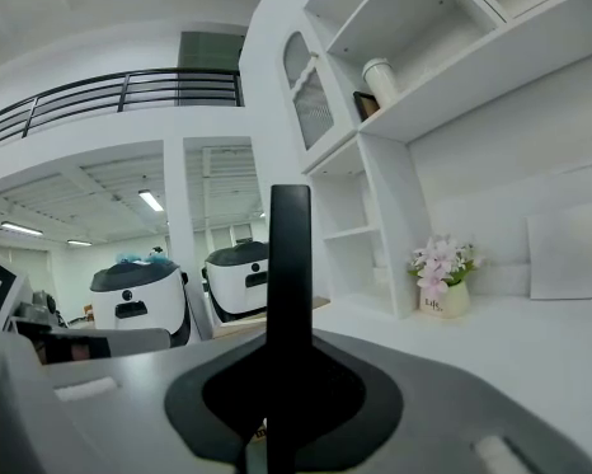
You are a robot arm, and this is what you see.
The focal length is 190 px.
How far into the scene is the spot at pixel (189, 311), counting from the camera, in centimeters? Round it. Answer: Roughly 103 centimeters
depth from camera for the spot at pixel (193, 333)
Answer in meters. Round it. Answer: Roughly 0.96 meters
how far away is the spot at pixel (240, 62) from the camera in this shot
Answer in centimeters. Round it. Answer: Roughly 202 centimeters
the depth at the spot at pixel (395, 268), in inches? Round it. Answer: Roughly 17 inches
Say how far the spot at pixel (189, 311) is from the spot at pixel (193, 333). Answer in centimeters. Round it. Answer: Roughly 13 centimeters
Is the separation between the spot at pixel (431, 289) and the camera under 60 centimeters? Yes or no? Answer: Yes
